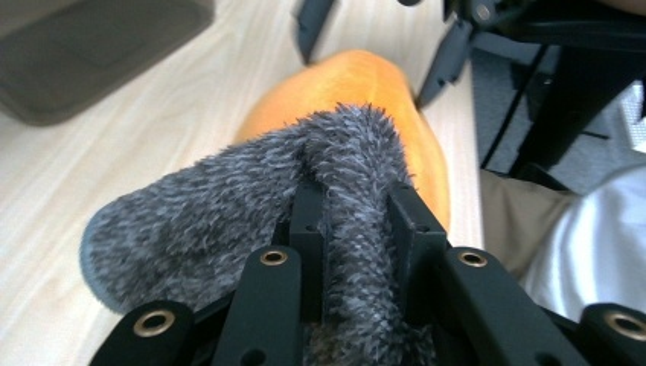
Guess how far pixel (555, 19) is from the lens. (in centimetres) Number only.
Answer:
28.9
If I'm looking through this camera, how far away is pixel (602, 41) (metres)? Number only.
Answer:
0.306
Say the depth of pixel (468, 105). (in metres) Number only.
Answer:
0.299
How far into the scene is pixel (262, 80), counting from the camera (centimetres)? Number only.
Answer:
29.1
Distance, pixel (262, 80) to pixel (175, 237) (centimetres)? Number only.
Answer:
23.5
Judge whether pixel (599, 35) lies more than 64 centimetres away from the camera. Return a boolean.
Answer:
False
